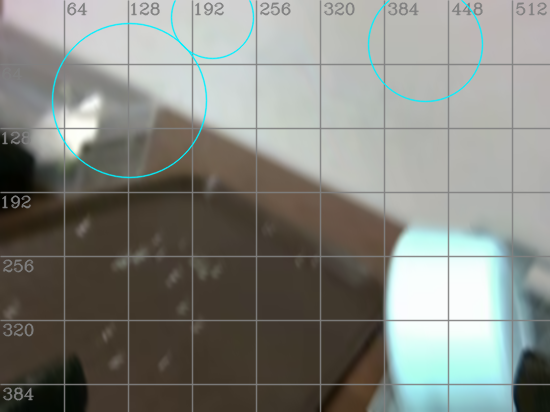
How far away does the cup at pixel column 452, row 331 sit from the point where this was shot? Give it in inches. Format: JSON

{"value_in": 7.6}

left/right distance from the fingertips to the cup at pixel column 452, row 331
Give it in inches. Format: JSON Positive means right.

{"right_in": 2.7}

